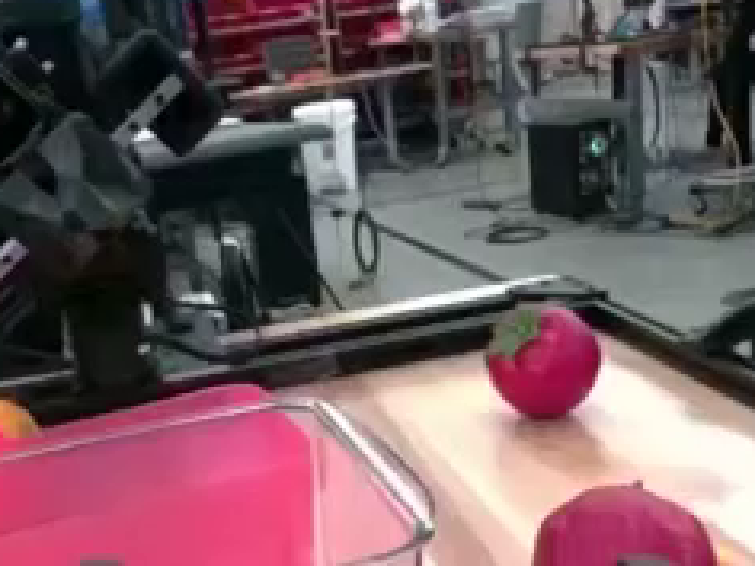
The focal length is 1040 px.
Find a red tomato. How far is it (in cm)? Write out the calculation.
Pixel: (548, 346)
Endpoints: (487, 362), (599, 362)
Apparent span = 599 - 487 = 112 px
Physical span: about 6.5 cm
Distance from the camera = focal length * physical span / apparent span = 1040 * 6.5 / 112 = 60.4 cm
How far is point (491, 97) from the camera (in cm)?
511.1
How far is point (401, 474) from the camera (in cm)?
34.1
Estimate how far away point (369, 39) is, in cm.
495.7
